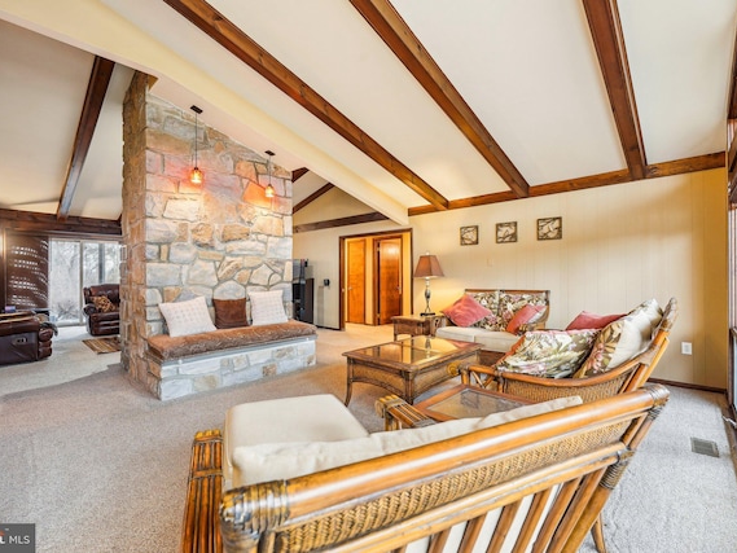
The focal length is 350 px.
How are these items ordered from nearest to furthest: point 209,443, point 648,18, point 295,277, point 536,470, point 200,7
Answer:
point 536,470 → point 209,443 → point 648,18 → point 200,7 → point 295,277

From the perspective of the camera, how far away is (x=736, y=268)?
2811 mm

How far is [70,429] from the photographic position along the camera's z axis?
2511 millimetres

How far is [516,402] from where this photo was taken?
1941 mm

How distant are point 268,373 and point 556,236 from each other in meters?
3.80

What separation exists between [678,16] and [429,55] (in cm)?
155

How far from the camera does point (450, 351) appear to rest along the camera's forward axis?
3.02m

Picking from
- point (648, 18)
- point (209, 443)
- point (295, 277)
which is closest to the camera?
point (209, 443)

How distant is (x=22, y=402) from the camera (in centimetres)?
301

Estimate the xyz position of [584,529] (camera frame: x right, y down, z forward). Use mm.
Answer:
(549, 643, 910)

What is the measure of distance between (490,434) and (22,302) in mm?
9547

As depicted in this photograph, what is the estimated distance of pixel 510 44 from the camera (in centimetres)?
259

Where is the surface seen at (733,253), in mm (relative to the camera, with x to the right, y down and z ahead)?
(2829, -182, 2802)

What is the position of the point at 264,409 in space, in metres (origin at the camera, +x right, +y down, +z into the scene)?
(-0.50, 0.64, 1.69)

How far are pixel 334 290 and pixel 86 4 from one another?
522 centimetres

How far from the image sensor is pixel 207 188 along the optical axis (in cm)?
399

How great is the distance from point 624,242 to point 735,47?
1948 mm

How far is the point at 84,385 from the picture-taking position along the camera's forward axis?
3513 mm

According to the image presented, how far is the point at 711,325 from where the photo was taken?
3.51 m

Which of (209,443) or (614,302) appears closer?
(209,443)

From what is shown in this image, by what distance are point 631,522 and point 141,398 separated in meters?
3.64

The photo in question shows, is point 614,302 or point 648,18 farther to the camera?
point 614,302

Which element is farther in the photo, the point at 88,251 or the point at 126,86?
the point at 88,251
